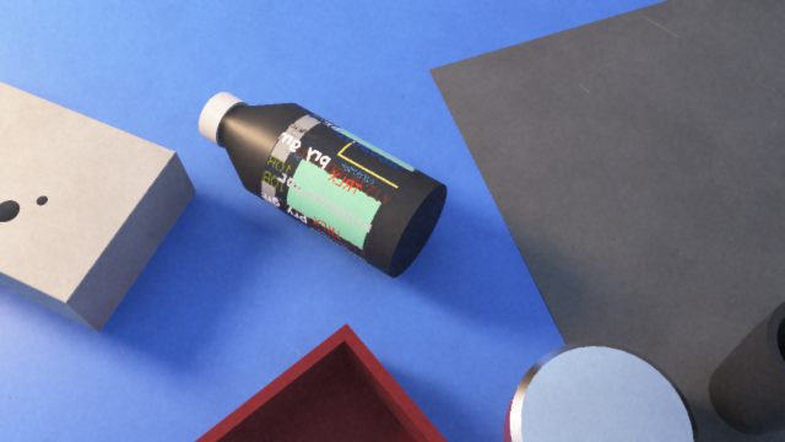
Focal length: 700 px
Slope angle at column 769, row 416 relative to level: 86°
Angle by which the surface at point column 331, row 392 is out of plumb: 90°
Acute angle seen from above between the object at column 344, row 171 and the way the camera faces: 55°
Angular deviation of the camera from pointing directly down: 29°
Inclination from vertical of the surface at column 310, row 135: 81°
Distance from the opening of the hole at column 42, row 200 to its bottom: 0.2 inches
